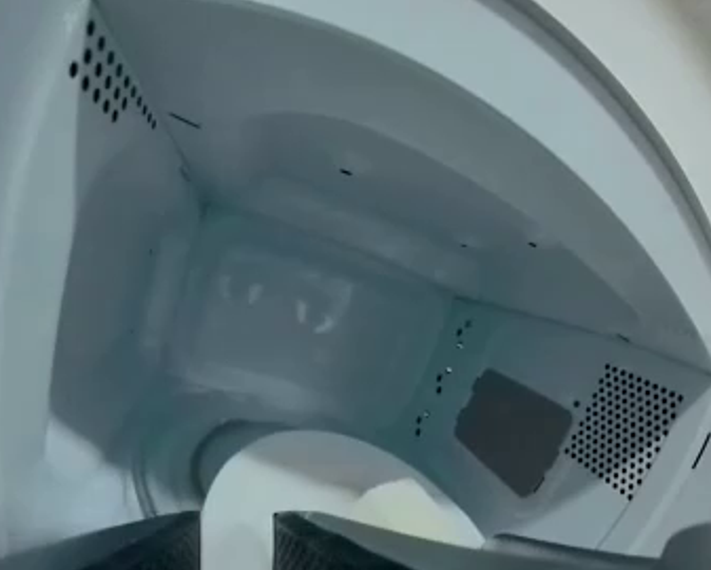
[request] Which of the spot at pixel (28, 404) and the spot at pixel (410, 448) is at the greater distance from the camera?
[reply] the spot at pixel (410, 448)
[request] Which of the spot at pixel (378, 404) and the spot at pixel (26, 313) is at the greater distance from the camera?
[reply] the spot at pixel (378, 404)
[request] Which of the spot at pixel (218, 349) and the spot at pixel (420, 406) is at the greater distance from the camera?
[reply] the spot at pixel (420, 406)
[request] Estimate the distance from the camera to the spot at pixel (412, 286).
[reply] 14.0 in
